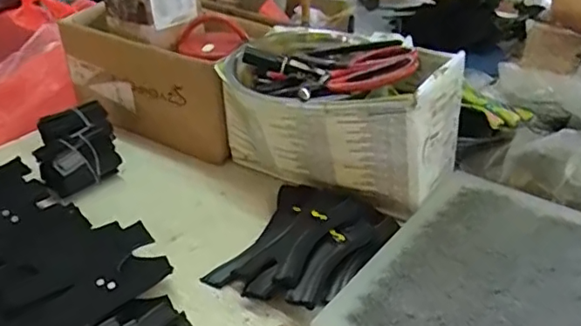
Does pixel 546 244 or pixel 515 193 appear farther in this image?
pixel 515 193

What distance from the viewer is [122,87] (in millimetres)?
780

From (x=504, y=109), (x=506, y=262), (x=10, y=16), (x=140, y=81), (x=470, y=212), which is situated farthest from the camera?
(x=10, y=16)

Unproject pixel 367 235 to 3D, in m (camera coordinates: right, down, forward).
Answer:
(0.080, 0.075, 0.588)

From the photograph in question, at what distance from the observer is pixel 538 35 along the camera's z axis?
107.4 centimetres

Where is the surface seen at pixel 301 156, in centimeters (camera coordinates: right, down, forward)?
(1.3, -0.8, 66.8)

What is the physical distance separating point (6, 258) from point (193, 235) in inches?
7.46

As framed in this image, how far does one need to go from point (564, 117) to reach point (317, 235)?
1.346 feet

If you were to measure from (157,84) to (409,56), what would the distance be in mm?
346

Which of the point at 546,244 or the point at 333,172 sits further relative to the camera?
the point at 333,172

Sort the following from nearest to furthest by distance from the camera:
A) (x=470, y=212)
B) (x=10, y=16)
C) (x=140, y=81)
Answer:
(x=470, y=212) < (x=140, y=81) < (x=10, y=16)

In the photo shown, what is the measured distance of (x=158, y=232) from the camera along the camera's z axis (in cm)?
64.0

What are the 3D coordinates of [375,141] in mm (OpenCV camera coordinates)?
(90, -23, 601)

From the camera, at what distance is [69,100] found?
85.6 centimetres

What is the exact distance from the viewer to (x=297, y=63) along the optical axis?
655 millimetres

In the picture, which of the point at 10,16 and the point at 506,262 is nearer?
the point at 506,262

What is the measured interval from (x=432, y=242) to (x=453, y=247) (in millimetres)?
21

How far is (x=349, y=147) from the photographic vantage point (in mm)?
619

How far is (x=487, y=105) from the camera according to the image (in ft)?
2.29

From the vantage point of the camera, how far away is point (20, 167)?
2.316 feet

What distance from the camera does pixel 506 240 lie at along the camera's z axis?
0.58 metres

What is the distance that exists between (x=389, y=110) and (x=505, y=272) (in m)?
0.19

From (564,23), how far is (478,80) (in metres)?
0.46
